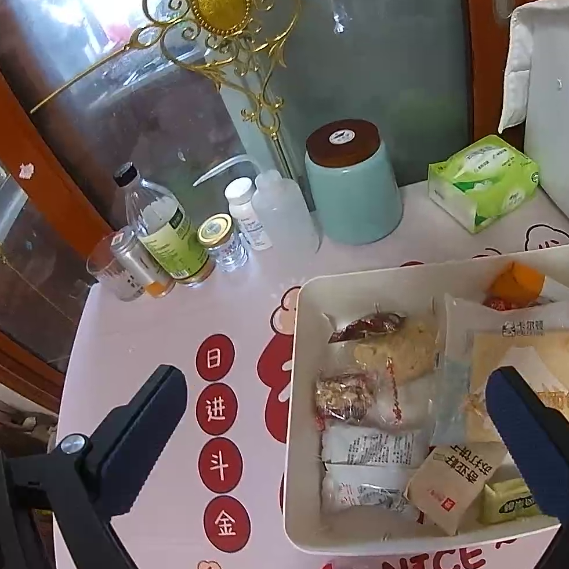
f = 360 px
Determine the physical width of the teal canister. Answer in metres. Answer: 0.101 meters
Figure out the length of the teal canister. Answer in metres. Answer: 0.159 meters
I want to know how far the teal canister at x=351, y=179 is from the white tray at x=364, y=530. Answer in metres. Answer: 0.359 meters
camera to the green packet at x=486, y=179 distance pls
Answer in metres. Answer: 0.402 meters
